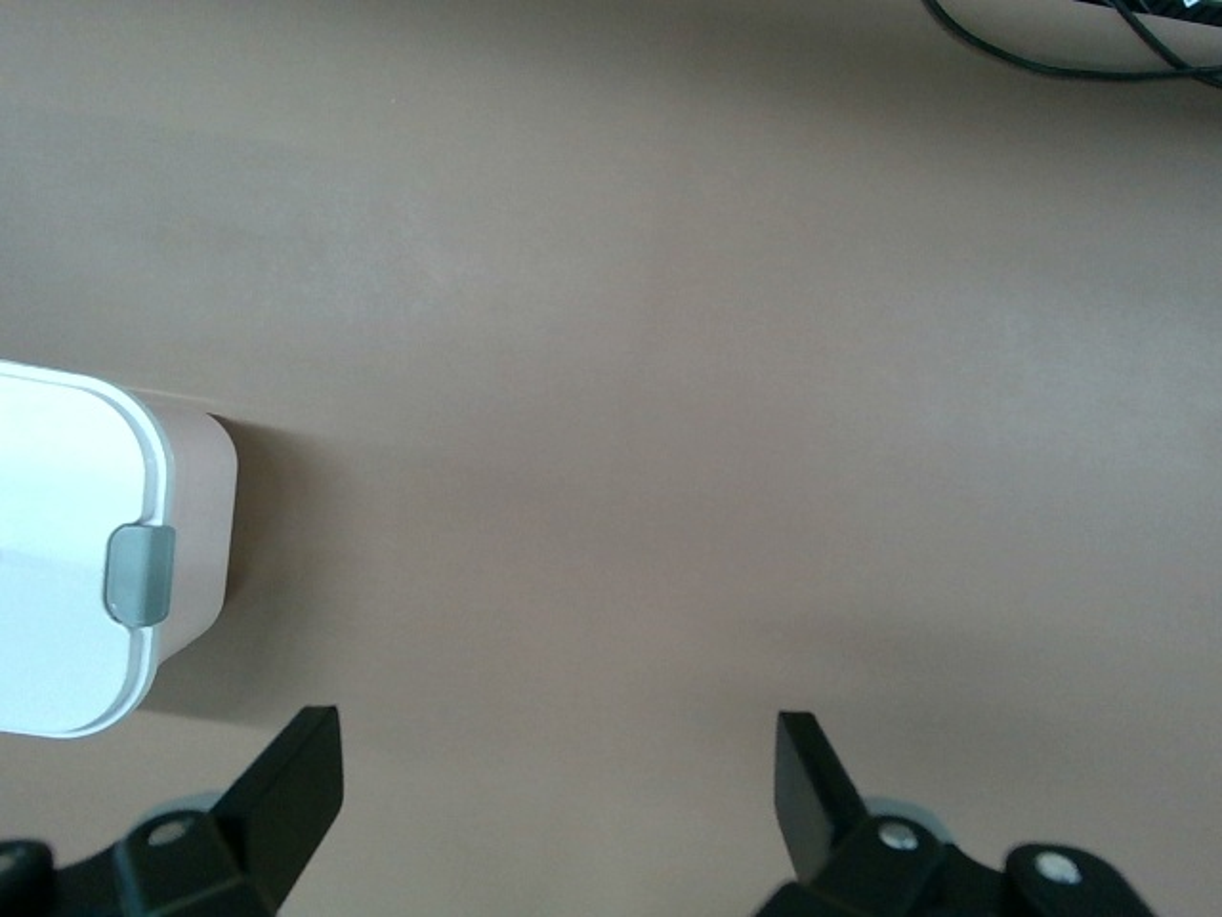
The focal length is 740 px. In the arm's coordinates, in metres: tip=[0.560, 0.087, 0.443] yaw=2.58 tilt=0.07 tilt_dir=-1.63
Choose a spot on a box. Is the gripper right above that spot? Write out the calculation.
Box: pixel (117, 482)
Going straight down, the gripper lands at: (616, 506)
Gap right in the picture ≈ -0.308 m
Gap up in the picture ≈ 0.034 m
Picture right, in the arm's axes = (cos(yaw), sin(yaw)) = (cos(2.58), sin(2.58)) = (-0.846, 0.533)
Picture up, in the arm's axes = (-sin(yaw), cos(yaw)) = (-0.533, -0.846)
Move = gap right * picture right + gap up * picture up = -0.308 * (-0.846, 0.533) + 0.034 * (-0.533, -0.846) = (0.242, -0.193) m
Target = tip + move = (0.560, 0.087) + (0.242, -0.193) = (0.802, -0.106) m
Length of the move = sqrt(0.242^2 + (-0.193)^2) = 0.310 m
Lined up (within 0.02 m)? 0.310 >= 0.02, so no
